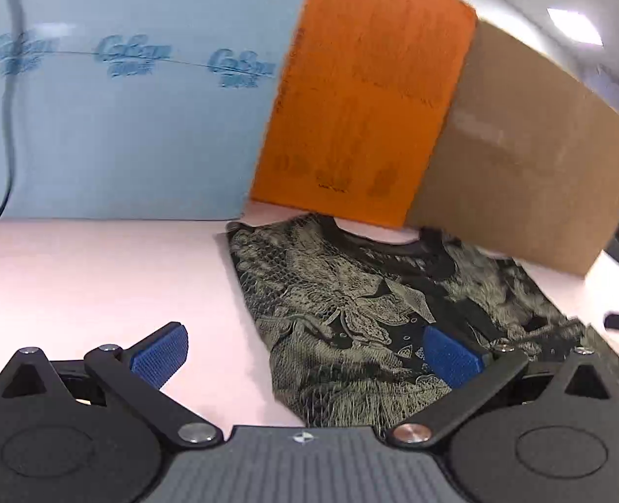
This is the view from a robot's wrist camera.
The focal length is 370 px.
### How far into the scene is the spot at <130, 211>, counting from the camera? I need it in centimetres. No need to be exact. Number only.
29

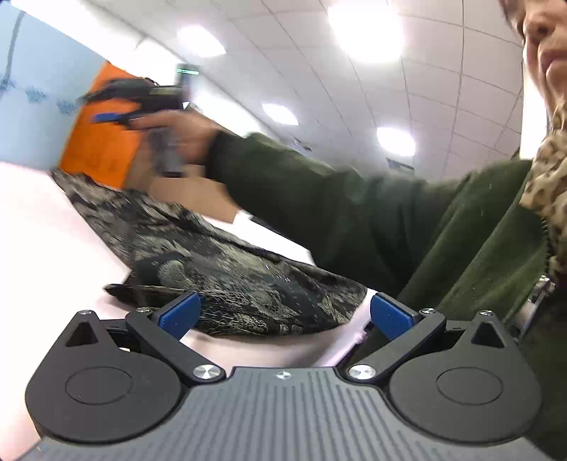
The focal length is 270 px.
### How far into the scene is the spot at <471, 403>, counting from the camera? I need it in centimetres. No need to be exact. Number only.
4

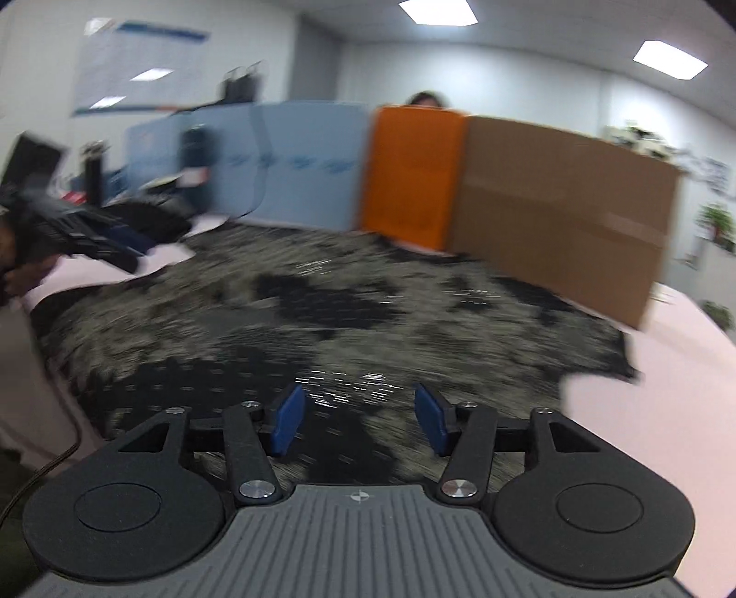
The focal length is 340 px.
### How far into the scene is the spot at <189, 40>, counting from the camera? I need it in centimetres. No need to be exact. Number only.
196

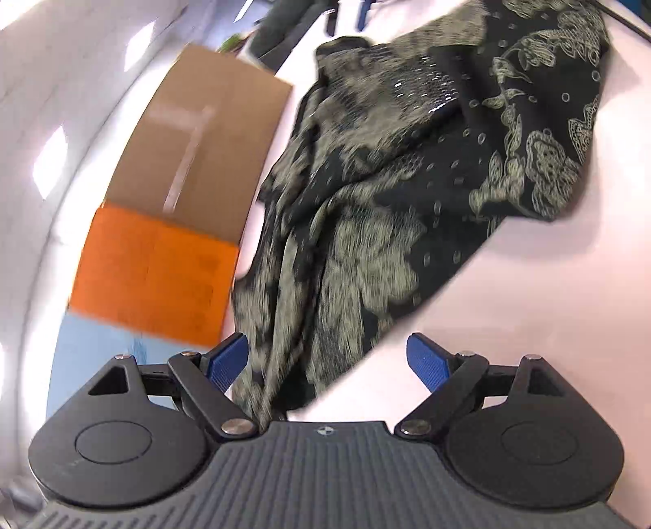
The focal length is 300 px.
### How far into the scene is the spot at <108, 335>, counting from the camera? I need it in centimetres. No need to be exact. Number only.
35

